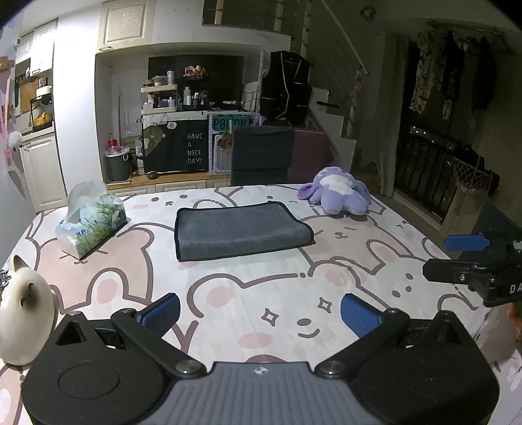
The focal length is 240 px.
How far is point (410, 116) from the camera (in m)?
2.357
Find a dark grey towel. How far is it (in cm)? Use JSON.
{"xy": [239, 230], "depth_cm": 54.9}
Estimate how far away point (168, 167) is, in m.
2.097
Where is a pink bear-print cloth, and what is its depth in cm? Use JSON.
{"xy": [261, 278], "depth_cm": 44.7}
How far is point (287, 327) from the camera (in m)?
0.360
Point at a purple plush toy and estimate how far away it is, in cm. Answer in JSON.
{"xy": [337, 195], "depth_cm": 65.5}
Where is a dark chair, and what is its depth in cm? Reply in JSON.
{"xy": [261, 155], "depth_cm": 135.5}
